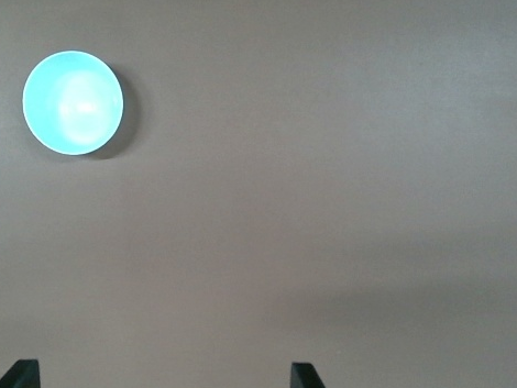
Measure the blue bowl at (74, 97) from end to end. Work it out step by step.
Real size ≈ 12.1 cm
Endpoints: (73, 51), (73, 154)
Size in the image = 154 - 51 = 103 px
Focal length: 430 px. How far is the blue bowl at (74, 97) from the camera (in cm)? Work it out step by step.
Distance from the camera = focal length * real size / size in the image = 430 * 12.1 / 103 = 50.5 cm
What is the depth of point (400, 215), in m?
0.55
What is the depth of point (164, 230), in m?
0.56
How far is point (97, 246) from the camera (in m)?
0.56
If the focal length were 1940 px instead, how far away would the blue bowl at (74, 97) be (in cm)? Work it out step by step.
Distance from the camera = focal length * real size / size in the image = 1940 * 12.1 / 103 = 227.9 cm
